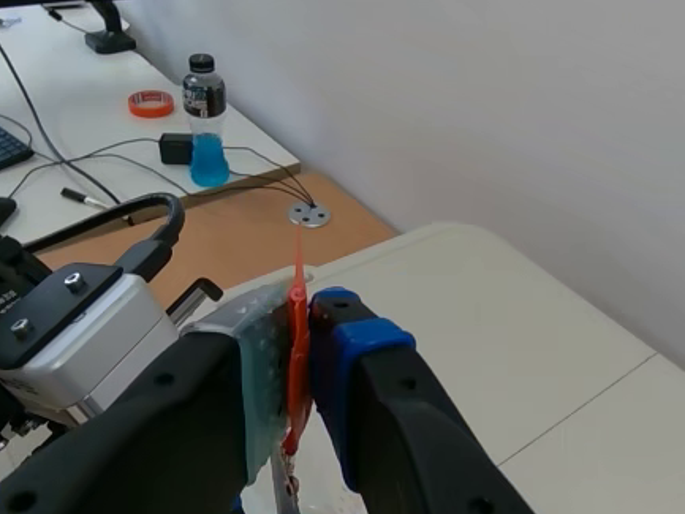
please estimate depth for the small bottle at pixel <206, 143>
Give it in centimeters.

Around 110.2 cm.

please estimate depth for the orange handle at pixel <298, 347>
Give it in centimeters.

Around 12.2 cm.

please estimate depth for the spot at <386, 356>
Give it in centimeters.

Around 9.9 cm.

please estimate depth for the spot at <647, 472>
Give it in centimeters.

Around 47.3 cm.

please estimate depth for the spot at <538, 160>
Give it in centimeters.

Around 79.0 cm.

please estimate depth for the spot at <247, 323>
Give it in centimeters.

Around 10.7 cm.

